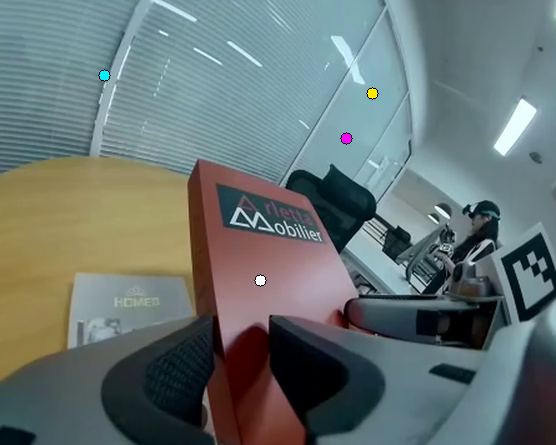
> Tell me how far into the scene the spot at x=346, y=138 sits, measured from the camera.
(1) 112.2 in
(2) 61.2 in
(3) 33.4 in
2
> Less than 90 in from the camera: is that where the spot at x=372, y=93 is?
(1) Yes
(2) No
1
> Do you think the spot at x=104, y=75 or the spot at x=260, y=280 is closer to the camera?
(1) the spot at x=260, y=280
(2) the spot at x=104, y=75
1
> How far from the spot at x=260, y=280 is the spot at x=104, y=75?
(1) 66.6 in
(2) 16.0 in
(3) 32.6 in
3
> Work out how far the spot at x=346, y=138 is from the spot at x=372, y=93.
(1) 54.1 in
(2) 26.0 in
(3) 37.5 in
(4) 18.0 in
4
